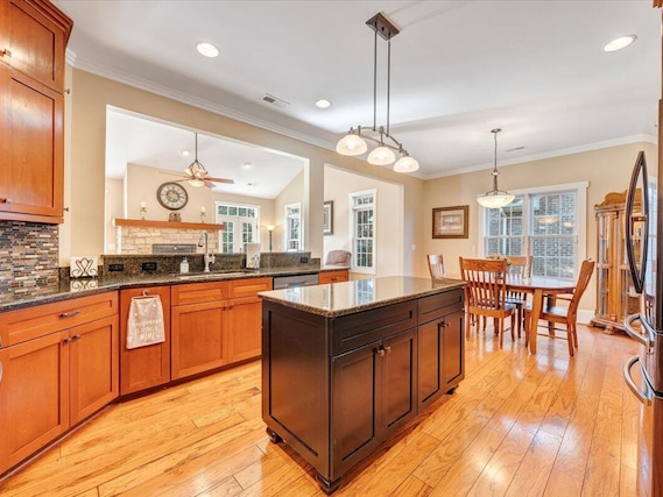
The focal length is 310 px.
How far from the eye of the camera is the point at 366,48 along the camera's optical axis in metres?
2.40

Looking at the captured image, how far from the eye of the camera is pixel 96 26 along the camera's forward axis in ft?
7.23

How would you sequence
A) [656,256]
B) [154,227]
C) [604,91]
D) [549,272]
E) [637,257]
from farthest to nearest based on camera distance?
1. [154,227]
2. [549,272]
3. [637,257]
4. [604,91]
5. [656,256]

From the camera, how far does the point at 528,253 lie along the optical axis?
199 inches

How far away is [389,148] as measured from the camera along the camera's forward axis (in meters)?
2.46

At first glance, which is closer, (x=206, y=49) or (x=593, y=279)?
(x=206, y=49)

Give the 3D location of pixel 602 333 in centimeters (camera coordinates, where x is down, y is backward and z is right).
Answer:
(111, -393, 355)

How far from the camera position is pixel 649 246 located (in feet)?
4.22

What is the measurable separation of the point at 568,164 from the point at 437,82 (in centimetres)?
325

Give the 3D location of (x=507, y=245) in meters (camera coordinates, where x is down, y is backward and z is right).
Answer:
(-0.06, -5.34, 3.10)

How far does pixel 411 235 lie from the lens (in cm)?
609

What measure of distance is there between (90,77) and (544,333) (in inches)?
217

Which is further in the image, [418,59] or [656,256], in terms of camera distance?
[418,59]

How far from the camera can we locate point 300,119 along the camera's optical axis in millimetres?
3802

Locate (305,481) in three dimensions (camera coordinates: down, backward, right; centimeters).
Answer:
(117, -155, -13)

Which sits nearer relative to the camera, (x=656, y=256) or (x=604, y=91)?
(x=656, y=256)

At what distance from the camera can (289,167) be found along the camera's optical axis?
7.96 metres

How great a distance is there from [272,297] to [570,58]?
9.86ft

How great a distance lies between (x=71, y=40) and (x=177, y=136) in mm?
3859

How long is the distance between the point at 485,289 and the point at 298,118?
9.76ft

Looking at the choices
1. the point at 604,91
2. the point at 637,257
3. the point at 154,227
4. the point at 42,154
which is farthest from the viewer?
the point at 154,227

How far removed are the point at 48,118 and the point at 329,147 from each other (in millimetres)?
3025

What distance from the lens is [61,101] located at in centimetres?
208
